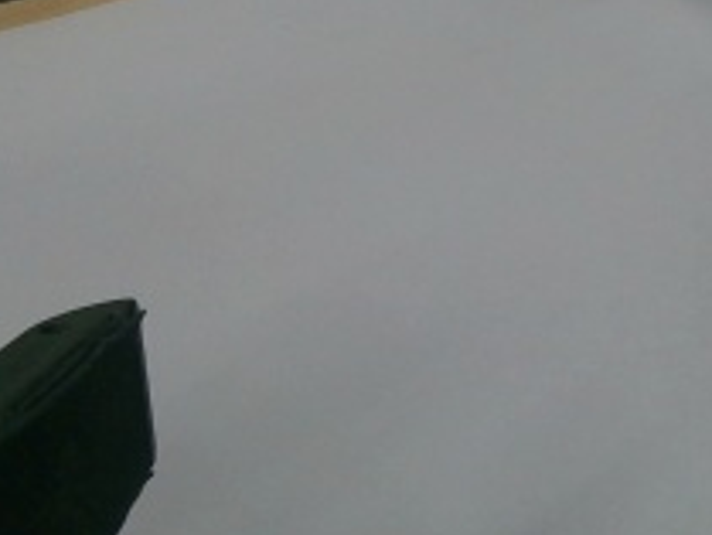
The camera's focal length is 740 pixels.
- measured depth of the spot at pixel (379, 393): 18.8cm.
- camera range to the spot at pixel (516, 86): 30.6cm.
- the spot at pixel (447, 233) depth estimate: 23.5cm.
- lens-to-spot at pixel (155, 172) distance: 27.1cm.
- real distance the spot at pixel (253, 260) to the spot at pixel (304, 431): 6.8cm.
- the spot at pixel (304, 431) distance to camera: 18.0cm.
- real distance the spot at pixel (553, 260) to the spot at pixel (447, 233): 3.5cm.
